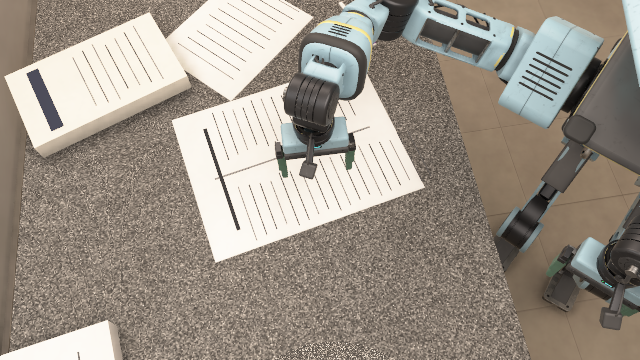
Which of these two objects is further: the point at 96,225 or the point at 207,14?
the point at 207,14

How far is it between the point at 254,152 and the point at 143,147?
0.815 feet

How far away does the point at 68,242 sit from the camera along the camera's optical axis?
3.893ft

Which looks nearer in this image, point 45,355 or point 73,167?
point 45,355

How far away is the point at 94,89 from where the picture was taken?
129.9 centimetres

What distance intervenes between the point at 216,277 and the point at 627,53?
0.84 meters

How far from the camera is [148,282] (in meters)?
1.15

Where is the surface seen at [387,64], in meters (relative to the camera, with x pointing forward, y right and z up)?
(1.368, 0.159, 0.273)

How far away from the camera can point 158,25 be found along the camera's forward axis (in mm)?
1437

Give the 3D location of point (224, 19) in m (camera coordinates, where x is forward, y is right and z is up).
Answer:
(1.437, -0.237, 0.398)

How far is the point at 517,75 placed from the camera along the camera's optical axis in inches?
41.48

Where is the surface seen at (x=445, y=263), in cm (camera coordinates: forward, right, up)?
(114.8, 24.9, -16.6)

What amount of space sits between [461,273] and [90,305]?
2.386ft

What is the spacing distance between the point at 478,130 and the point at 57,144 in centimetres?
148.4

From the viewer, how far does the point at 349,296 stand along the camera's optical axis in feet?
3.69

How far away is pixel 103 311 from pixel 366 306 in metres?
0.51

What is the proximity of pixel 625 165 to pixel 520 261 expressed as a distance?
102.9 centimetres

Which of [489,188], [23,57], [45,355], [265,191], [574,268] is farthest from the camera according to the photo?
[23,57]

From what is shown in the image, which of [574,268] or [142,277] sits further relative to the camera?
[142,277]

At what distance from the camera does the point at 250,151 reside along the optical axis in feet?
4.16

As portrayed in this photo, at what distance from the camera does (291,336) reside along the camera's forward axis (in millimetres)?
1092

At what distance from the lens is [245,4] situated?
4.781 feet

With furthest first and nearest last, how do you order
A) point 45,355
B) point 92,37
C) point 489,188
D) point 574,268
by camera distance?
point 489,188 > point 92,37 > point 45,355 > point 574,268
